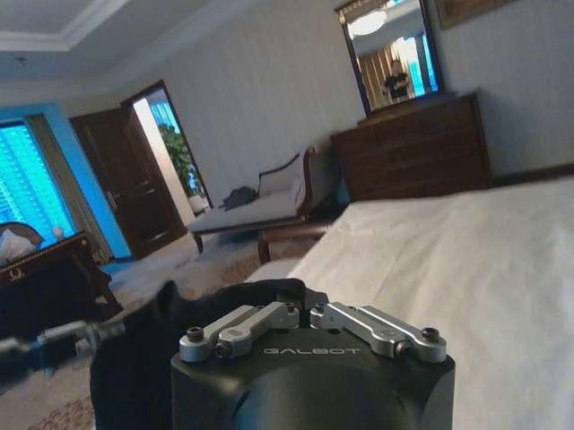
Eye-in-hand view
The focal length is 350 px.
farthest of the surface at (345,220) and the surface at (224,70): the surface at (224,70)
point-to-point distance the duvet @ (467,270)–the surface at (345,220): 0.72 m
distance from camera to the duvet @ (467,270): 0.86 m
